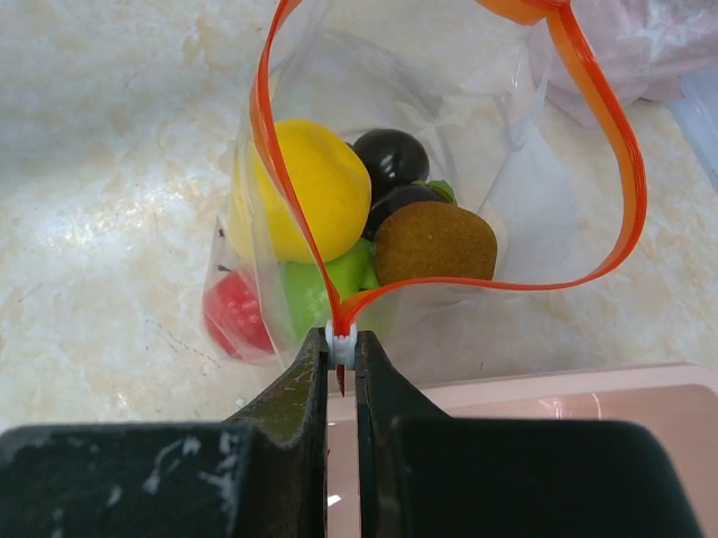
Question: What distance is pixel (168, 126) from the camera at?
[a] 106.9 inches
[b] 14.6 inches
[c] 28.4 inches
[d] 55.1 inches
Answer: [b] 14.6 inches

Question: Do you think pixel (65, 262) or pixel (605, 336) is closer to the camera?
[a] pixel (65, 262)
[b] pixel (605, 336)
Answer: [a] pixel (65, 262)

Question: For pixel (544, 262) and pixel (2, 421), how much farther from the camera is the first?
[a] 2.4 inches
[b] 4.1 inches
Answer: [b] 4.1 inches

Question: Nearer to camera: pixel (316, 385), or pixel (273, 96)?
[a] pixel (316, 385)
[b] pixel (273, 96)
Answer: [a] pixel (316, 385)

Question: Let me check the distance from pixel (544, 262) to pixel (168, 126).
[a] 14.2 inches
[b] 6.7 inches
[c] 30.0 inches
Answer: [a] 14.2 inches

